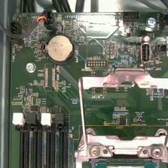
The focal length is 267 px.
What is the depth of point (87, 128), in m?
0.205
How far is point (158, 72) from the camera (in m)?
0.206
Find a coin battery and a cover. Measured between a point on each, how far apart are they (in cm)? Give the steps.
Coin battery: at (61, 49), depth ≈ 20.2 cm
Cover: at (128, 80), depth ≈ 19.9 cm
Offset across the image ≈ 5.6 cm
Depth offset = 20.2 - 19.9 = 0.3 cm
Total distance = √(offset across the image² + depth offset²) = √(5.6² + 0.3²) = 5.6 cm
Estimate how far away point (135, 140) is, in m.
0.196
